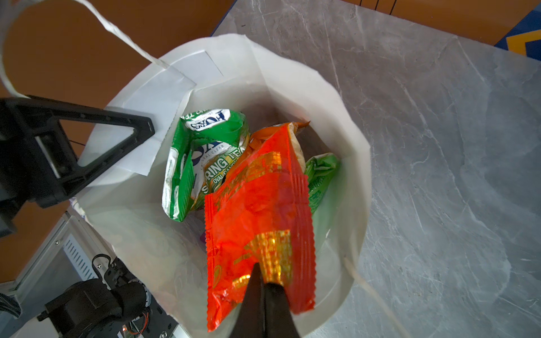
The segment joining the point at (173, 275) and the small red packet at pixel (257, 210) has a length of 126 mm.
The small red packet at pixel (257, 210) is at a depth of 92 mm.
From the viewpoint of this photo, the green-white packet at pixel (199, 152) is 178 mm away.
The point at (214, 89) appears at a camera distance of 187 mm.
